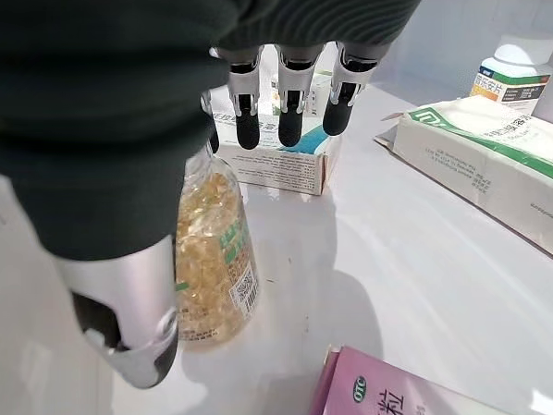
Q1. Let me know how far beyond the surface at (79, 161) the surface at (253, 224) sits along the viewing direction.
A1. Looks like 5.4 in.

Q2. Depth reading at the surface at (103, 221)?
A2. I'd say 2.1 in.

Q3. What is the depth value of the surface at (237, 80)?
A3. Somewhere near 4.9 in.

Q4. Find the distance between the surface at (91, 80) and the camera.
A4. That's 1.7 in.

